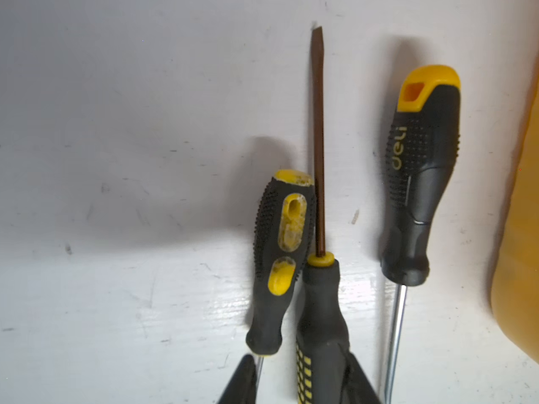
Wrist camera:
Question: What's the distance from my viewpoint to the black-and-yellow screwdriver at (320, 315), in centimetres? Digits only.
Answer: 13.4

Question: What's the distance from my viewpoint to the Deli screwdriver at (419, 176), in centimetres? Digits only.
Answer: 12.4

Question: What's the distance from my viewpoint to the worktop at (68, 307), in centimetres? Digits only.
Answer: 12.6

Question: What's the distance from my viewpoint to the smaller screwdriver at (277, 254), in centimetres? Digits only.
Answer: 11.8

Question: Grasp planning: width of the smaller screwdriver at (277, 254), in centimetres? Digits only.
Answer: 2.2

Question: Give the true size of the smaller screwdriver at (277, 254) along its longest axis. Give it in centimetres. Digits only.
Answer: 8.3

